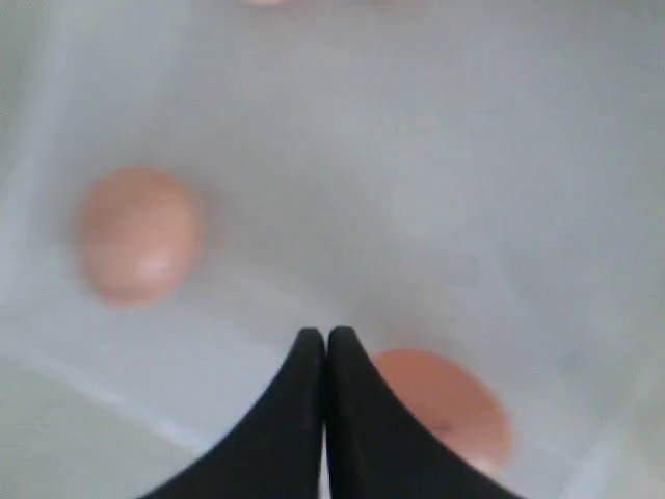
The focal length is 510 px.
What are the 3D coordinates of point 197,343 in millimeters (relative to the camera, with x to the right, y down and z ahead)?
(-58, 50, 224)

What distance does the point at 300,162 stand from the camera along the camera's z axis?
0.699 ft

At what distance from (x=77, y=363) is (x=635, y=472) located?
0.806 feet

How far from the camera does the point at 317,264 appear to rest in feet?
0.715

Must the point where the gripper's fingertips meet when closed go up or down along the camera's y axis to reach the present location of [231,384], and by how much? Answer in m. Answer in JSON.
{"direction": "down", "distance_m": 0.036}

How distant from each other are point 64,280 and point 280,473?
0.631 ft

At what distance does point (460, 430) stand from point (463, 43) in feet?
0.498

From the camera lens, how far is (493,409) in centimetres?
20.7

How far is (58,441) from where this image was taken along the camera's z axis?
0.755 feet

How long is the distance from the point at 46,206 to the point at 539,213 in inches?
8.13

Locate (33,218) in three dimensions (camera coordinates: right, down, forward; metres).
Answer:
(-0.126, -0.004, 0.219)

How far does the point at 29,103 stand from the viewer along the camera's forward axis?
21.1 cm

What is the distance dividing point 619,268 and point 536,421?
0.239 feet

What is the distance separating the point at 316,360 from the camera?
99mm

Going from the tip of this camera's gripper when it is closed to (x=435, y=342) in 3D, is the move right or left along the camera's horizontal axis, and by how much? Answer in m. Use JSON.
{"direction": "right", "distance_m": 0.045}

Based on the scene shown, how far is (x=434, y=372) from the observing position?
0.683 feet

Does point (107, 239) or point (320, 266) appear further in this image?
point (320, 266)

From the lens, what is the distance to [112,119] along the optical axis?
0.697 ft

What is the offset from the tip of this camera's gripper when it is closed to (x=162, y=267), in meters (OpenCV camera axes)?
(-0.060, -0.018, 0.064)

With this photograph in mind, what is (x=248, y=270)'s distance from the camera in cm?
21.9

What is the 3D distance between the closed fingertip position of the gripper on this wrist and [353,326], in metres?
0.100

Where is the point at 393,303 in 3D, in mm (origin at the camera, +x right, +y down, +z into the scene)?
(27, 32, 218)

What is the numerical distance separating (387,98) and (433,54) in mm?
25
